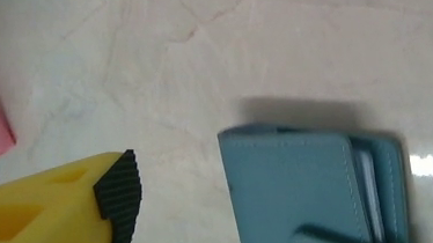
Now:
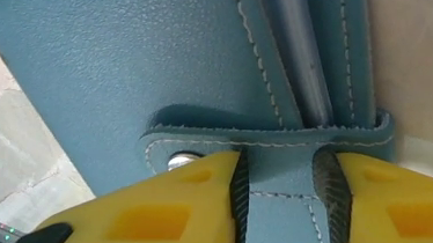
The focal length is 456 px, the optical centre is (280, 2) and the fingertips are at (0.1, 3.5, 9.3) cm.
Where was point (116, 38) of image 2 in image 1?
[290, 185]
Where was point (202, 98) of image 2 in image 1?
[324, 220]
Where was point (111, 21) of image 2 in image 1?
[291, 176]
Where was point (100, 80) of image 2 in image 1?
[277, 203]
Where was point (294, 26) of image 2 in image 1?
[369, 189]
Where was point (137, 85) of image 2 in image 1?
[295, 208]
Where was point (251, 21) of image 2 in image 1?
[352, 184]
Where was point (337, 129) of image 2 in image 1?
out of view
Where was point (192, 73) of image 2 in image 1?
[322, 206]
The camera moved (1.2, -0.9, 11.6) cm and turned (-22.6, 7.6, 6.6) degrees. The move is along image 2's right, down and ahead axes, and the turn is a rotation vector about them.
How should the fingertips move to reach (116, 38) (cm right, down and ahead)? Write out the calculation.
Match in image 1: (290, 185)
Lens distortion: small
Corrected for the turn = (290, 185) rotated by (22.6, -7.6, -6.6) degrees = (240, -2)
Disparity in x = 240 - 116 = 124 px
Pixels from centre = 240 - 280 = -40 px
Depth = (focal length * move right - pixels from centre * move ahead) / disparity = (456 * 1.2 - (-40) * 11.6) / 124 = (547.2 - (-464)) / 124 = 1011.2 / 124 = 8.2 cm
Right of the camera = (x - centre x) * depth / focal length = (116 - 280) * 8.2 / 456 = -2.9 cm
Down from the camera = (y - centre y) * depth / focal length = (38 - 2) * 8.2 / 456 = 0.6 cm
From the fingertips = (right, down, depth) - fingertips = (-2.9, 0.6, 8.2) - (0.1, 3.5, 9.3) = (-3.0, -2.9, -1.1) cm
Between the fingers? no
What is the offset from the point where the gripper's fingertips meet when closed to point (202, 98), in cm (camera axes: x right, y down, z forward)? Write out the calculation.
Match in image 1: (324, 220)
Lens distortion: small
Corrected for the turn = (324, 220) rotated by (22.6, -7.6, -6.6) degrees = (274, 23)
Disparity in y = 23 - 98 = -75 px
Pixels from centre = 23 - 2 = 21 px
Depth = (focal length * move down - pixels from centre * move ahead) / disparity = (456 * (-0.9) - 21 * 11.6) / (-75) = (-410.4 - 243.6) / (-75) = -654 / (-75) = 8.7 cm
Right of the camera = (x - centre x) * depth / focal length = (202 - 280) * 8.7 / 456 = -1.5 cm
Down from the camera = (y - centre y) * depth / focal length = (98 - 2) * 8.7 / 456 = 1.8 cm
From the fingertips = (right, down, depth) - fingertips = (-1.5, 1.8, 8.7) - (0.1, 3.5, 9.3) = (-1.6, -1.7, -0.6) cm
Between the fingers? maybe
